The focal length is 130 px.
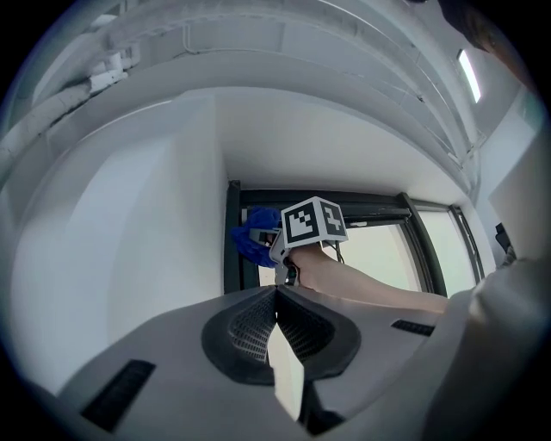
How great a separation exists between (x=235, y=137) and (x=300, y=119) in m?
0.160

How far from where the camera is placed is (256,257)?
295 mm

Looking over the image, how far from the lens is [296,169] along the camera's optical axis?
39.7 centimetres

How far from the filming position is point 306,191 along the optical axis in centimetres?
49.0

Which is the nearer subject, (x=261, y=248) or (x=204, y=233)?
(x=204, y=233)

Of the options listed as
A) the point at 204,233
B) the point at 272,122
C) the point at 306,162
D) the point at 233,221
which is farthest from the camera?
the point at 306,162

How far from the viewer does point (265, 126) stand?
0.262 metres

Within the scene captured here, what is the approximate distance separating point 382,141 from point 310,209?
1.273 ft

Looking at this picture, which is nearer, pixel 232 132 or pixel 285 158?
pixel 232 132

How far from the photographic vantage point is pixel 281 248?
21.3 cm

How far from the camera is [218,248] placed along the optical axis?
25.3 cm

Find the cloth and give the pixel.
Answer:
[263, 217]

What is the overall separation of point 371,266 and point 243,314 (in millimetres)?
586

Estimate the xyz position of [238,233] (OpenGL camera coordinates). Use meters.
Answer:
(-0.092, -0.029, -0.304)

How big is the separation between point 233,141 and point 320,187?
13.98 inches

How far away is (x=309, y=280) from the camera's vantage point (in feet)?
0.646

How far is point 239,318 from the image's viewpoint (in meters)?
0.061

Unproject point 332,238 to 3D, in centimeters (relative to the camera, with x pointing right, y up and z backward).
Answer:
(8.1, -2.3, -17.7)
